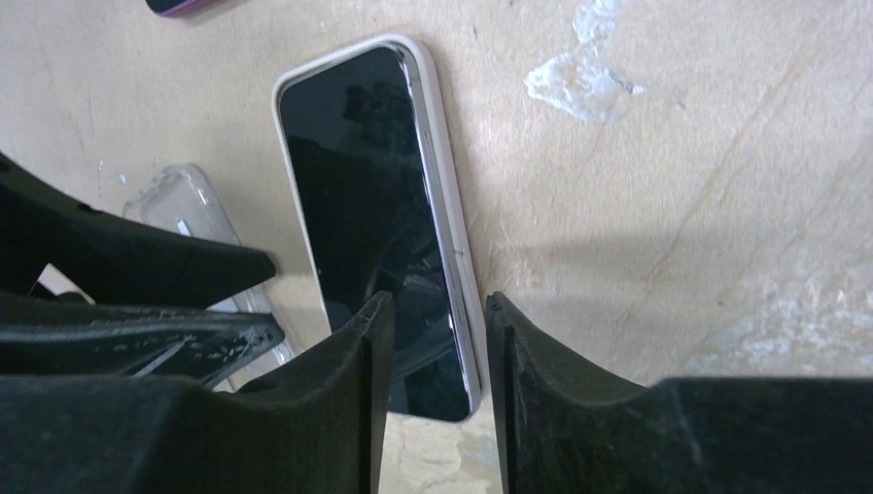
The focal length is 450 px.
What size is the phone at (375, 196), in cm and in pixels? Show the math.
True size ≈ 15.4 cm
Opposite edges: (346, 48), (419, 415)
Apparent size = √((419 - 346)² + (415 - 48)²) = 374 px
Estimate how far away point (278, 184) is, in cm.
21.5
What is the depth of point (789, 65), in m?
0.122
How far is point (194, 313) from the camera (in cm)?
16.9
